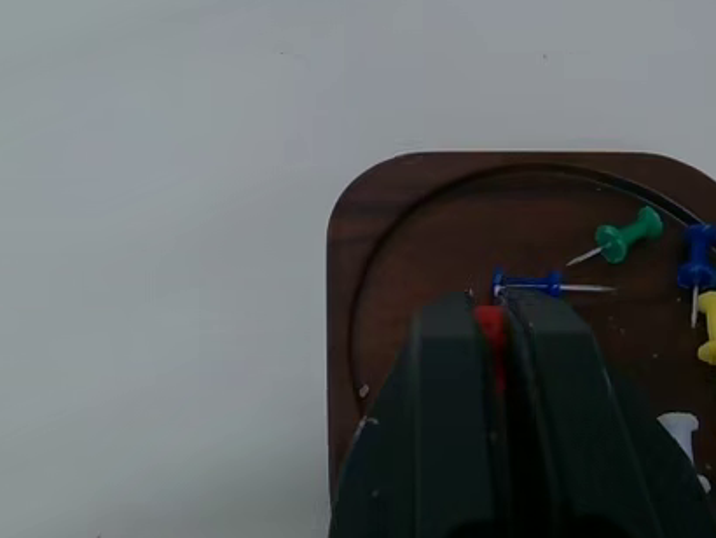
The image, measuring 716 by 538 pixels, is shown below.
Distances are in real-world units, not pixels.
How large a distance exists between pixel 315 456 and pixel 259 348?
0.026 metres

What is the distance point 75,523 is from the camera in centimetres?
12.8

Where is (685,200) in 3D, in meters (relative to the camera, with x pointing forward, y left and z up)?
(0.169, -0.084, 0.018)

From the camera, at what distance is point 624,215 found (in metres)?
0.165

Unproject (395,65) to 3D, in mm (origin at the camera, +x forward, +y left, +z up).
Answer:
(198, -11, 59)

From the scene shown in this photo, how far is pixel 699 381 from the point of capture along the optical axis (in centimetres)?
14.4

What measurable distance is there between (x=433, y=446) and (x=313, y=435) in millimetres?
80

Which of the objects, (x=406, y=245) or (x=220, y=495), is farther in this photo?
(x=406, y=245)

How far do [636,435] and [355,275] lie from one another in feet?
0.304

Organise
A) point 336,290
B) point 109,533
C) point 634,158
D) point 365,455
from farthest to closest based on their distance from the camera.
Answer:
1. point 634,158
2. point 336,290
3. point 109,533
4. point 365,455

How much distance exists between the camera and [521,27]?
0.691 ft

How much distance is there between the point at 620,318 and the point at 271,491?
0.278ft

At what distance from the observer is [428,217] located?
0.521 ft

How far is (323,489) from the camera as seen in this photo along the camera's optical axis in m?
0.132

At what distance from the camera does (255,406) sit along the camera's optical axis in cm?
14.1

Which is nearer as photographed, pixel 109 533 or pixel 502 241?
pixel 109 533

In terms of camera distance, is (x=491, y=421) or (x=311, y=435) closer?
(x=491, y=421)

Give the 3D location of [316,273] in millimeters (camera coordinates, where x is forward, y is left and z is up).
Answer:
(159, 9, -1)

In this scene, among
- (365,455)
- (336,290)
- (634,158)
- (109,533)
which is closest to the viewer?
(365,455)

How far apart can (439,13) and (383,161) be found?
0.069 metres

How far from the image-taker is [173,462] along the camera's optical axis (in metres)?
0.135

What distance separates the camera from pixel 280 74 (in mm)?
192

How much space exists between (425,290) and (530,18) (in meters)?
0.116
